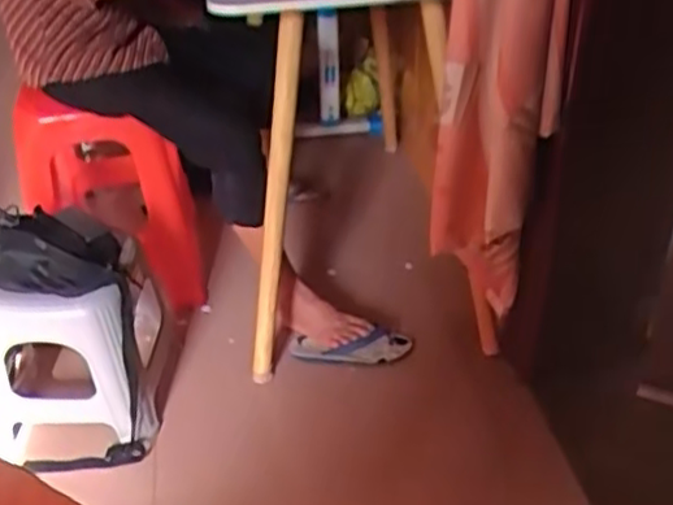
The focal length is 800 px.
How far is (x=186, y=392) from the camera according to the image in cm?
175.2

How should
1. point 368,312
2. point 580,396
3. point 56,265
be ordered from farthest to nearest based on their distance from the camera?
point 368,312 > point 580,396 > point 56,265

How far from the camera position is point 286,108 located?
1.340 meters

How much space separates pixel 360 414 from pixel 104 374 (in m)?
0.535

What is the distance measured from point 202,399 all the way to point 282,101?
0.725 m

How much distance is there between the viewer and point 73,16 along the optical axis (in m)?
1.327

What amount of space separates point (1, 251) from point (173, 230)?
0.395 meters

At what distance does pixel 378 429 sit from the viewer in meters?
1.584

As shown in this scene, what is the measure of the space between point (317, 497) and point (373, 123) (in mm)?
1118

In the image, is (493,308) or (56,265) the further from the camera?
(493,308)

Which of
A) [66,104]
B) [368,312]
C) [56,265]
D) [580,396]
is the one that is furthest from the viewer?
[368,312]

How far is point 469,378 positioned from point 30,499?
4.450ft

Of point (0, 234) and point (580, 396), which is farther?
point (580, 396)

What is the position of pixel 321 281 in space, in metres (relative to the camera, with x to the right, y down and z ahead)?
(-0.037, 0.070, 1.955)

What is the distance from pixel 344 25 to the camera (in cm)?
233.2

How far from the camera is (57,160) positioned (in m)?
1.753

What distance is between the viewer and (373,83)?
7.389ft

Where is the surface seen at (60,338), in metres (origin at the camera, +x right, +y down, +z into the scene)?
(-0.449, 0.140, 1.280)

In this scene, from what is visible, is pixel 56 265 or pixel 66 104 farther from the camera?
pixel 66 104

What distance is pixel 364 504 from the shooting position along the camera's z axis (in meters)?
1.592

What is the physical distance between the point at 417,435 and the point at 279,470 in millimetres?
300

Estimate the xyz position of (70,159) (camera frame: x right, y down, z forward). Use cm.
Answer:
(-59.5, -21.0, 177.3)

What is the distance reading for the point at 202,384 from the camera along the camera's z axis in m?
1.721
